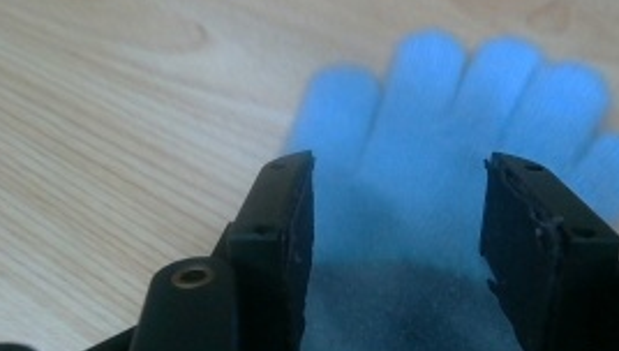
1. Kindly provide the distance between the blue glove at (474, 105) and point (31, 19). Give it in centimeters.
14.3 cm
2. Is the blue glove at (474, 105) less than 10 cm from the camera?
no
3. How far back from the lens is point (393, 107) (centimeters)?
13.3 cm
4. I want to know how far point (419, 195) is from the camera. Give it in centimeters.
11.2 cm
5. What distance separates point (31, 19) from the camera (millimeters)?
169 mm
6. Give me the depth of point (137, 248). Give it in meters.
0.132 m
